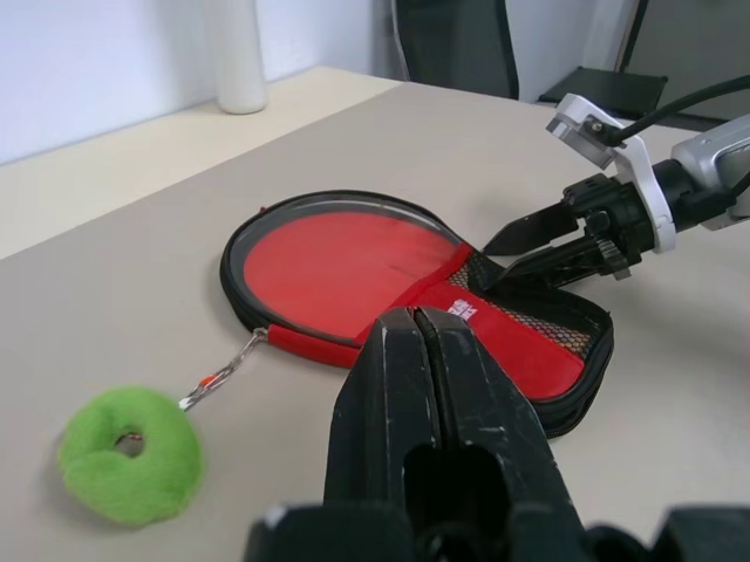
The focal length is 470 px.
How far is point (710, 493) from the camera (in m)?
0.219
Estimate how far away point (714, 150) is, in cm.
26.4
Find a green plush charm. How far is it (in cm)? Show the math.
Location: (142, 488)
Edges: (103, 515), (163, 395)
Size in the image = √((163 - 103)² + (515 - 395)²) = 134 px
Physical size ≈ 6.1 cm
Distance = focal length × physical size / size in the image = 470 × 6.1 / 134 = 21.4 cm
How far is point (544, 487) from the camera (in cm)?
6.1
